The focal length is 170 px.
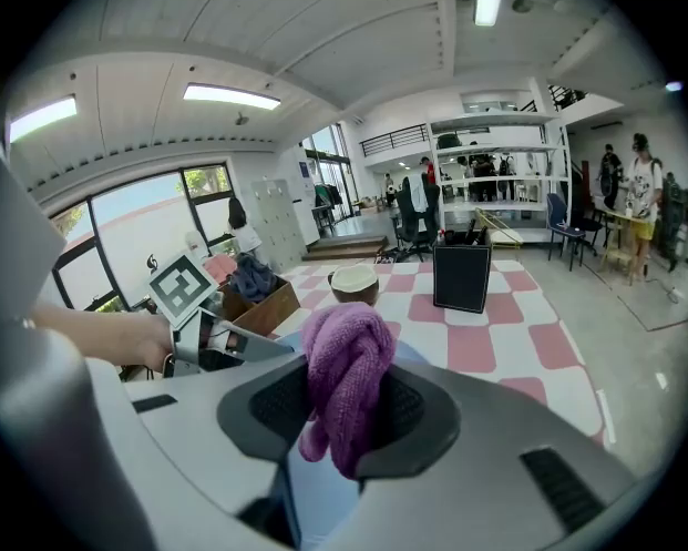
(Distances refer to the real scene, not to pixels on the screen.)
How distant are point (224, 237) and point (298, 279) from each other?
327.3cm

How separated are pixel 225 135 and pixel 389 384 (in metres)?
4.082

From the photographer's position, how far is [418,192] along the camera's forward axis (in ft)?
5.164

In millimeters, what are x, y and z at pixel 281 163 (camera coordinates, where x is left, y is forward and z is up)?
(1458, 3360, 2625)

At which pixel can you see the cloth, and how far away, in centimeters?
(345, 375), 8.0 centimeters

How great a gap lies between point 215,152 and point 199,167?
0.444m

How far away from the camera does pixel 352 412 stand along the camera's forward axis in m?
0.074

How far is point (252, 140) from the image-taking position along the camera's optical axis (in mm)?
2698

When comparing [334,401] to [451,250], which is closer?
[334,401]

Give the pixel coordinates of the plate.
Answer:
(315,492)

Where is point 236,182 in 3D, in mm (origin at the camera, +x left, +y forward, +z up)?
(2082, 2661, 1794)

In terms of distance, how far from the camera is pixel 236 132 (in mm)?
2231

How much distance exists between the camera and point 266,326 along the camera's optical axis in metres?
0.330

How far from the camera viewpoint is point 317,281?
0.525 metres

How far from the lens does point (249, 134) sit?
247.9cm

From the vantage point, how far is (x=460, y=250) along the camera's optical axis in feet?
0.695

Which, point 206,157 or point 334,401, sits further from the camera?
point 206,157

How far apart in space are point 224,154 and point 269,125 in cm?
104.9

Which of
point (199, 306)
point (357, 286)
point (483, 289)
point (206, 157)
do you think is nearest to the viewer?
point (199, 306)
